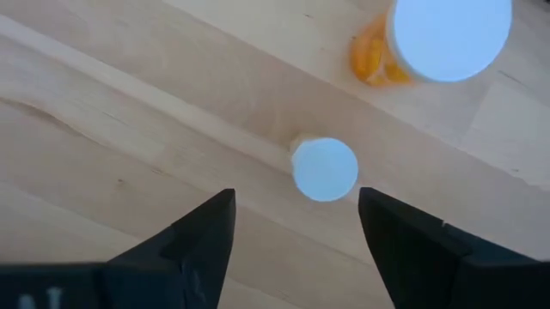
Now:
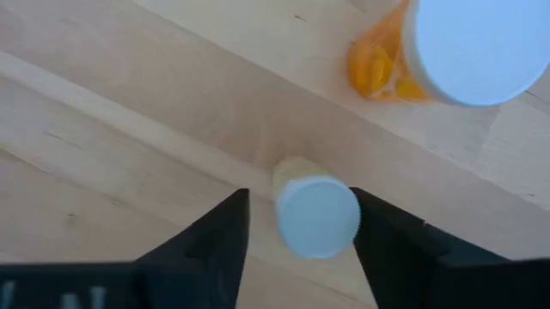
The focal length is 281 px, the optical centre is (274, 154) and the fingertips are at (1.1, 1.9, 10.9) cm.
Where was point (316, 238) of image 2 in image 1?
[323, 185]
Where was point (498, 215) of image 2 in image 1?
[486, 190]
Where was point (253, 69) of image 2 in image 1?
[270, 61]
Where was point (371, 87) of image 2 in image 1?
[369, 73]
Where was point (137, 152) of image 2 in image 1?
[173, 129]
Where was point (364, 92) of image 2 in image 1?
[362, 77]
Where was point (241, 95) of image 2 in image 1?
[260, 83]
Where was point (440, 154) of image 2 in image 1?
[432, 134]
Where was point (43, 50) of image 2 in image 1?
[101, 45]
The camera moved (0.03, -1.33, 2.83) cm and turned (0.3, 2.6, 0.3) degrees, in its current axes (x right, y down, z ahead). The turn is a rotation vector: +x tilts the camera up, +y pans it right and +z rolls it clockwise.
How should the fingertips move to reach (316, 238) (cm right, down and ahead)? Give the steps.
In image 1: (323, 185)
Lens distortion: small
Corrected for the turn = (323, 185) rotated by (-0.3, -2.6, -0.3) degrees = (310, 186)
Disparity in y = 186 - 238 = -52 px
Pixels from centre = 186 - 154 = 32 px
Depth = (focal length * move down - pixels from centre * move ahead) / disparity = (281 * (-1.33) - 32 * 2.83) / (-52) = (-373.73 - 90.56) / (-52) = -464.29 / (-52) = 8.9 cm
Right of the camera = (x - centre x) * depth / focal length = (316 - 274) * 8.9 / 281 = 1.3 cm
Down from the camera = (y - centre y) * depth / focal length = (238 - 154) * 8.9 / 281 = 2.7 cm
From the fingertips = (right, down, depth) - fingertips = (1.3, 2.7, 8.9) - (1.1, 1.9, 10.9) = (0.2, 0.8, -2.0) cm
Is that point where the fingertips would close? yes
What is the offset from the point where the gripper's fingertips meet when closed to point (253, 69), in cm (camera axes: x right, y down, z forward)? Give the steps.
In image 1: (270, 61)
Lens distortion: small
Corrected for the turn = (270, 61) rotated by (-0.3, -2.6, -0.3) degrees = (257, 63)
Disparity in y = 63 - 69 = -6 px, too small to triangulate
Depth by eye: about 14.3 cm
Right of the camera = (x - centre x) * depth / focal length = (253 - 274) * 14.3 / 281 = -1.1 cm
Down from the camera = (y - centre y) * depth / focal length = (69 - 154) * 14.3 / 281 = -4.3 cm
From the fingertips = (right, down, depth) - fingertips = (-1.1, -4.3, 14.3) - (1.1, 1.9, 10.9) = (-2.2, -6.2, 3.4) cm
Is that point where the fingertips would close? no
